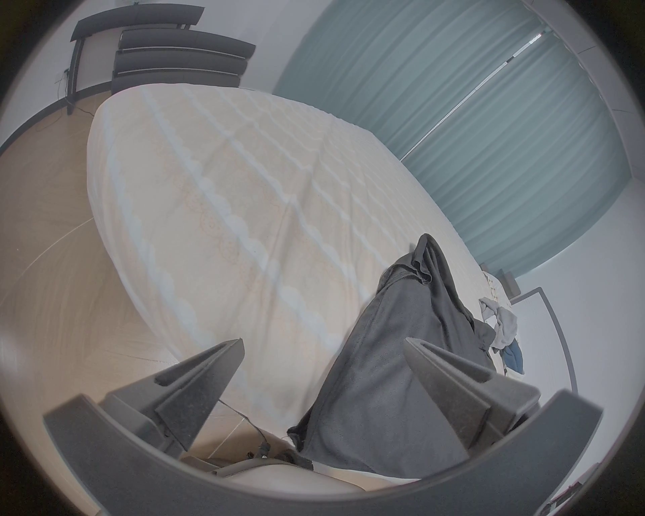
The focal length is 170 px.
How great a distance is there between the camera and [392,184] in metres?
0.521

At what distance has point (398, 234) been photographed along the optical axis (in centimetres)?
33.4

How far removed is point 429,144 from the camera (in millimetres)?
1145

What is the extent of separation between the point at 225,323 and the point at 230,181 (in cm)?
13.8

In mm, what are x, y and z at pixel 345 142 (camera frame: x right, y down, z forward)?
(77, -365, 488)

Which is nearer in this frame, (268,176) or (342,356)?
(342,356)

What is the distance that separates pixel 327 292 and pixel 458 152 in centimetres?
168.1

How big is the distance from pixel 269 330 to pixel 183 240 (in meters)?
0.096

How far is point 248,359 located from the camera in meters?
0.104

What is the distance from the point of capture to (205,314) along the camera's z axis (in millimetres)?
103

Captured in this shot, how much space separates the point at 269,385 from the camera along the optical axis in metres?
0.103

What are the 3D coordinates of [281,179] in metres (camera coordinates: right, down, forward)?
(-0.051, -0.098, 0.207)

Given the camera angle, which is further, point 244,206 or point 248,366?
point 244,206

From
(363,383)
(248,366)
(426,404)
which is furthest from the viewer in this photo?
(426,404)

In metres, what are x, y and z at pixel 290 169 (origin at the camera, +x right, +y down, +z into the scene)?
(-0.045, -0.125, 0.230)

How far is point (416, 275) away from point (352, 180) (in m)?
0.219

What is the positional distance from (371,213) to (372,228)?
0.131 ft

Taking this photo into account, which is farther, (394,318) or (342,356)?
(394,318)

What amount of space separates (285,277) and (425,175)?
65.04 inches

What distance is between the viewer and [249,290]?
0.125m

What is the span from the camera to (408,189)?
66.4 cm

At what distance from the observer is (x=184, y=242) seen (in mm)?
112

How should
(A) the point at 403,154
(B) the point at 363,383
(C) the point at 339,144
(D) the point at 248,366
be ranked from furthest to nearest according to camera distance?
(A) the point at 403,154, (C) the point at 339,144, (B) the point at 363,383, (D) the point at 248,366
